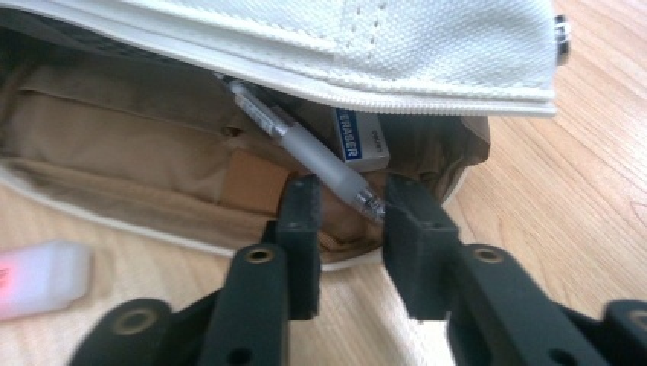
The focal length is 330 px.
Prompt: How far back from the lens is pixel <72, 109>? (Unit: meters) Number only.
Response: 0.157

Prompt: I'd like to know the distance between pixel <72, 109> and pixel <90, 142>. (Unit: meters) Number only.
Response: 0.023

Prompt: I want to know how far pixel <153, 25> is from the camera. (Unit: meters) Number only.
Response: 0.087

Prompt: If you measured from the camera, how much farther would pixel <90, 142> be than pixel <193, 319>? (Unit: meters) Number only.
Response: 0.087

